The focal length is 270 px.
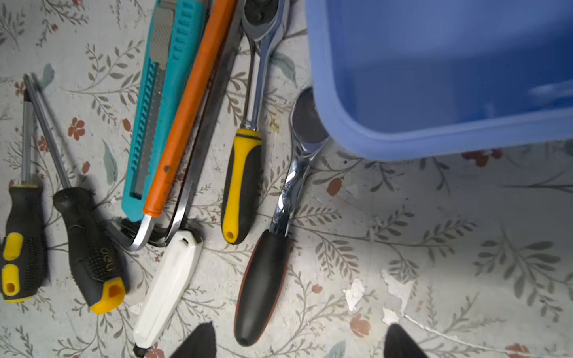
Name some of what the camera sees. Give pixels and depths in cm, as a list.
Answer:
- orange hex key [197,92]: 17.3 cm
- teal knife [163,92]: 17.9 cm
- black ratchet [268,260]: 15.6 cm
- yellow ratchet [243,170]: 16.1 cm

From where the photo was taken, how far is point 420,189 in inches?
5.73

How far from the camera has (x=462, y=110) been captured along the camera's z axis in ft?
0.450

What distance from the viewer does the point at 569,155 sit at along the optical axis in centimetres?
12.5

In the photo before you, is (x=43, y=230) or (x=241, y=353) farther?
(x=43, y=230)

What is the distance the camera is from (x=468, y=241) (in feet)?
0.454

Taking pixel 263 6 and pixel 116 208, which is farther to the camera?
pixel 116 208

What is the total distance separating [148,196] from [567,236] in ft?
0.778

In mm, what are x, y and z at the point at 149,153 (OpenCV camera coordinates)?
(-95, -16, 191)

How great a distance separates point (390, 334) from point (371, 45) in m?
0.136

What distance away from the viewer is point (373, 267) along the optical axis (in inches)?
6.04

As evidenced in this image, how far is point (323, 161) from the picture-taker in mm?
162

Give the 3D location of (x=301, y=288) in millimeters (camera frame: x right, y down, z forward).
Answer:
(10, 66, 167)

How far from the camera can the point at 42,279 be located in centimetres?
23.0

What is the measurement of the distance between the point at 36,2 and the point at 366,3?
25.9 cm

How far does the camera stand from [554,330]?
12.7cm

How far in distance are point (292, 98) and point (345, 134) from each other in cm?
8.9

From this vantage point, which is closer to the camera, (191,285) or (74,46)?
(191,285)
